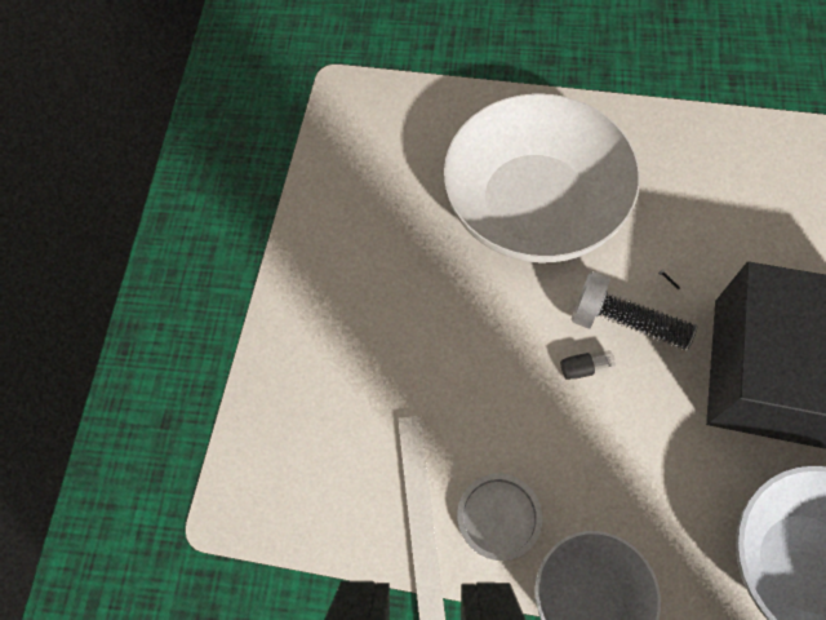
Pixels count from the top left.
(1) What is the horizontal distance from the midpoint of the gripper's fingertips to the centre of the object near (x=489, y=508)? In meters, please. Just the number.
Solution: 0.069
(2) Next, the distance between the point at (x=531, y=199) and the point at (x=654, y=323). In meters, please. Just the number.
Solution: 0.134
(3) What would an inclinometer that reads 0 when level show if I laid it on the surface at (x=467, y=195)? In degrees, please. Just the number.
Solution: 35
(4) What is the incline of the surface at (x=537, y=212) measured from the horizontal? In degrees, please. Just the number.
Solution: 0
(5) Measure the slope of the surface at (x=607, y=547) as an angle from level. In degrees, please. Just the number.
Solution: 82
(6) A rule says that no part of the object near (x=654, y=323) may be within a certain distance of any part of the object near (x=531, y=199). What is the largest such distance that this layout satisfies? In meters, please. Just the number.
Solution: 0.013
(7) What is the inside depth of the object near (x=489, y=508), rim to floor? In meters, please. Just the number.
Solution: 0.007
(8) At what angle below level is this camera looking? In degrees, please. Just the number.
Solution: 66
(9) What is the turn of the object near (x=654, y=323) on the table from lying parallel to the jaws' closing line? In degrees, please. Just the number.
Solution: 24
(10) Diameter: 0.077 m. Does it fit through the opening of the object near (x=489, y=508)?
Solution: No
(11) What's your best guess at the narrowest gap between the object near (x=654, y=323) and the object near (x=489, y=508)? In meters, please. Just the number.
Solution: 0.113
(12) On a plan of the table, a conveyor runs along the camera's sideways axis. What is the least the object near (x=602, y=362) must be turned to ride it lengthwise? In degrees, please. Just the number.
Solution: 11
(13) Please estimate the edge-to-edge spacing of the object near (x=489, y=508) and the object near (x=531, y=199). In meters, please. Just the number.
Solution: 0.144
